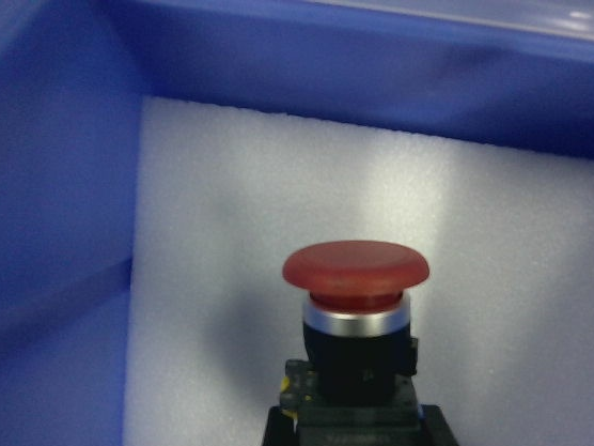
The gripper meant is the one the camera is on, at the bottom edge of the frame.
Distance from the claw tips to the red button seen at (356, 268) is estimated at 6.3cm.
